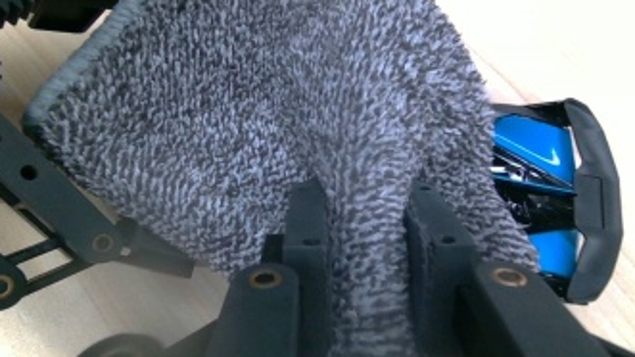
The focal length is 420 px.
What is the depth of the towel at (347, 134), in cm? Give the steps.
True size ~ 8.1 cm
Opposite edges: (213, 266), (455, 30)
Size in the image = sqrt((455 - 213)**2 + (266 - 30)**2) = 338 px
Depth = focal length * true size / size in the image = 420 * 8.1 / 338 = 10.1 cm
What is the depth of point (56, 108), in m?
0.088
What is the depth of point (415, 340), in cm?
8.2
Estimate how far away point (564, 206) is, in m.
0.131
